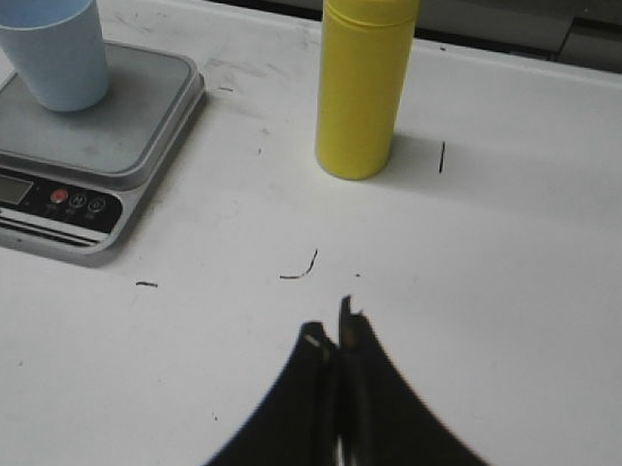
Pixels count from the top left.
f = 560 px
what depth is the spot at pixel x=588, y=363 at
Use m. Its depth is about 0.371 m.
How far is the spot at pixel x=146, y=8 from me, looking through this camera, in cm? About 59.2 cm.
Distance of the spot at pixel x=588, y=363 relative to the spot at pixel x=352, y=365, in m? I'd say 0.336 m.
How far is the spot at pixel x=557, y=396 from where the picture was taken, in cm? Depth: 35.6 cm.
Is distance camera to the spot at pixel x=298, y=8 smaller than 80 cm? yes
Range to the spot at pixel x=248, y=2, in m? Approximately 0.606 m.
